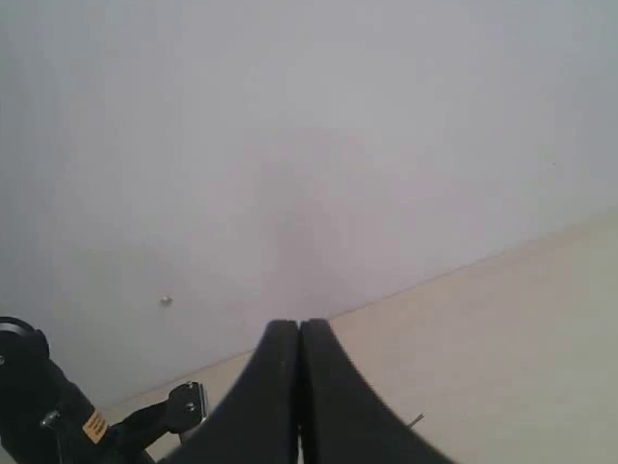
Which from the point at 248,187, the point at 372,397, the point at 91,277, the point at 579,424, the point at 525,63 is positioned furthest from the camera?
the point at 91,277

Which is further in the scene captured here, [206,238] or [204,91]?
[206,238]

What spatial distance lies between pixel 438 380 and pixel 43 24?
58.2 cm

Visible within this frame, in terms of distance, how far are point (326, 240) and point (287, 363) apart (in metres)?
0.605

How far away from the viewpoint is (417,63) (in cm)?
60.3

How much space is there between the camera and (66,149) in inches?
26.38

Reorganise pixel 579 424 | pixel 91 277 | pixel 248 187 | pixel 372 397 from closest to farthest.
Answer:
1. pixel 372 397
2. pixel 579 424
3. pixel 248 187
4. pixel 91 277

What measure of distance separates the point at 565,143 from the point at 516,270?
0.160m

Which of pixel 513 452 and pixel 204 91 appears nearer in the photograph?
pixel 513 452

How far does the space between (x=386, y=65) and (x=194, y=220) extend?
31.1 centimetres

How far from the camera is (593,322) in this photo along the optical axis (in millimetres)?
485

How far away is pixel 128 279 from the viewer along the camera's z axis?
0.744 meters

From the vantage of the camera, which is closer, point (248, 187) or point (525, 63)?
point (525, 63)

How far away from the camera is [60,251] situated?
0.732 metres

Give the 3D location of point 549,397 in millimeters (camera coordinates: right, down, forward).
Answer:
(188, 129, 433)

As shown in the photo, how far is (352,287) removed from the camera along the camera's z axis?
0.725m

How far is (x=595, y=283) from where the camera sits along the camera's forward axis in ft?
1.750

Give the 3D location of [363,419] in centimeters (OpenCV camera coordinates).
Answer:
(0.8, 2.7, 7.8)

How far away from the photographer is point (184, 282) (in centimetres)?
73.9

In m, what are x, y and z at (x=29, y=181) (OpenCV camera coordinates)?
(-0.366, -0.067, 0.692)

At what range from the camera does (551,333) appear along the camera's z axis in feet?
1.634

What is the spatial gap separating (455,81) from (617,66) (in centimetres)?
17.2

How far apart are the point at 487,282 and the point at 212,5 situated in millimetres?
444
